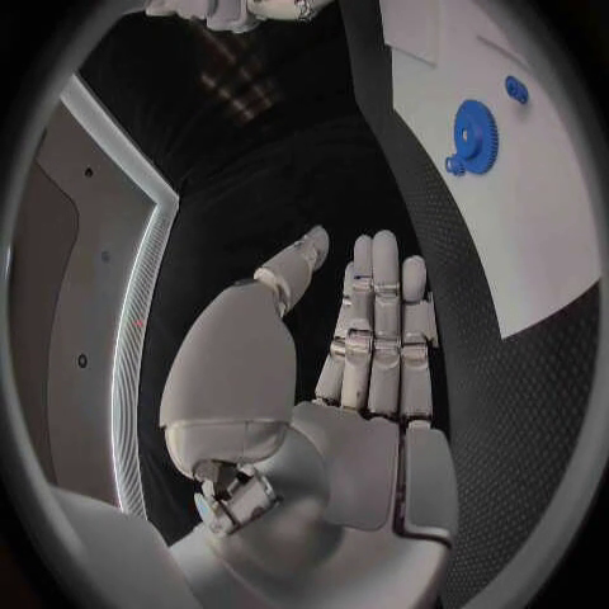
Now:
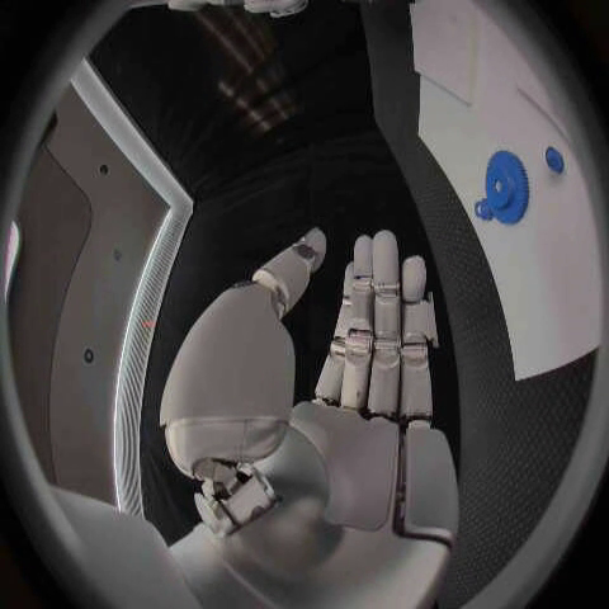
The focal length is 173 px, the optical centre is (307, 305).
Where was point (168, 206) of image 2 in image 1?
[153, 203]
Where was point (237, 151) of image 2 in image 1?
[221, 143]
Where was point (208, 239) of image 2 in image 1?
[195, 232]
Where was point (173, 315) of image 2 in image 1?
[163, 312]
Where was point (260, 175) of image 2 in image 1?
[245, 165]
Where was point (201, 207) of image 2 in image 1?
[187, 201]
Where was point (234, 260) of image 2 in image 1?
[221, 251]
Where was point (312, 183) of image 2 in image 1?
[297, 169]
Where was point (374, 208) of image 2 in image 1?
[359, 190]
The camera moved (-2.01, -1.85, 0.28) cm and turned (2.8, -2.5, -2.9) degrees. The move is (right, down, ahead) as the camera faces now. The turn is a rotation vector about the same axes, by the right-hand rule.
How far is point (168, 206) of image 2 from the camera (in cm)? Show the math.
Match in image 1: (153, 203)
Lens distortion: too large to triangulate
Depth by eye ≈ 125.1 cm
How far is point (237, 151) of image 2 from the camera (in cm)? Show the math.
Match in image 1: (221, 143)
Lens distortion: too large to triangulate
Depth by eye ≈ 112.8 cm
